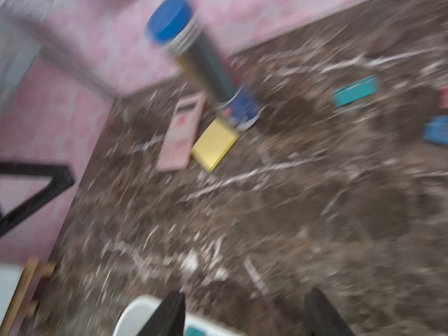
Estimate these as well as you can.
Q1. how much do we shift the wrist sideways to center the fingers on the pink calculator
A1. 5.1 inches to the left

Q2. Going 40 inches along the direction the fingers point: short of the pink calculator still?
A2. no

